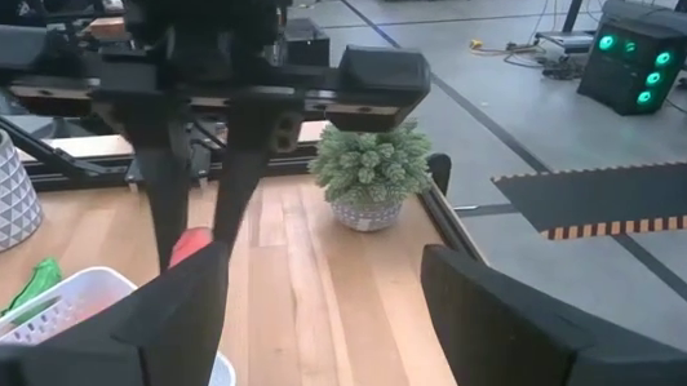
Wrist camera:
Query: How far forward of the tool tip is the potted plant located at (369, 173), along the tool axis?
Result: About 14.0 inches
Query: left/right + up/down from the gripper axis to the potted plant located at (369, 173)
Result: Right 3.4 inches / down 3.1 inches
